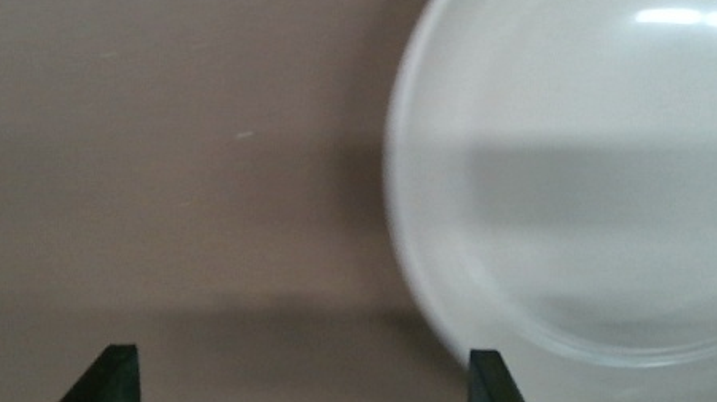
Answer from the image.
Straight-line distance, gripper fingertips to the plate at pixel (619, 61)? Answer in cm.
about 14.2 centimetres

